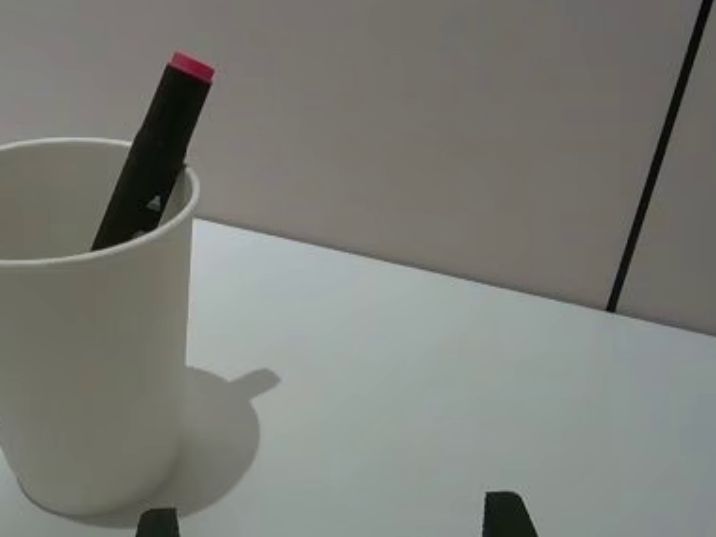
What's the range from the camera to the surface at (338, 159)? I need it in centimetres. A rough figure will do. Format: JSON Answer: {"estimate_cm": 42}
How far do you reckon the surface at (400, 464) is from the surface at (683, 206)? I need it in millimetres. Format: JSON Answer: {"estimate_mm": 189}
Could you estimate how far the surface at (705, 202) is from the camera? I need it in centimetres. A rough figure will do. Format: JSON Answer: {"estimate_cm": 37}
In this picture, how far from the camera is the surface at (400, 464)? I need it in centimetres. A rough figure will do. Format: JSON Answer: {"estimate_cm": 31}
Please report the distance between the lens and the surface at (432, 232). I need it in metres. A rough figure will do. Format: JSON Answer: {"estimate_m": 0.42}
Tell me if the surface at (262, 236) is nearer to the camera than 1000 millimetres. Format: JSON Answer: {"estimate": true}
